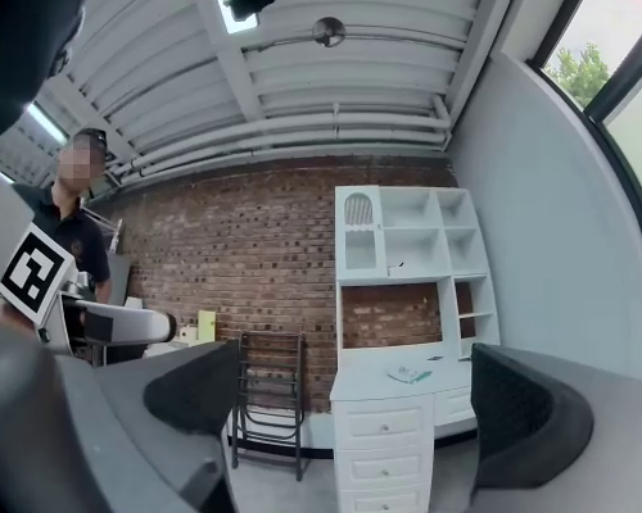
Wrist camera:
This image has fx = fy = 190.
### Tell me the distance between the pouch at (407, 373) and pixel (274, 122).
194 centimetres

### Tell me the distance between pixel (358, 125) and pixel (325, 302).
151 centimetres

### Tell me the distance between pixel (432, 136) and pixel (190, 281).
248 centimetres

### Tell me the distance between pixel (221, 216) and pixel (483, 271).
216 centimetres

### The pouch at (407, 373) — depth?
74 centimetres

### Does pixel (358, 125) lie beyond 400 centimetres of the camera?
No

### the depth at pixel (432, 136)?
137 centimetres

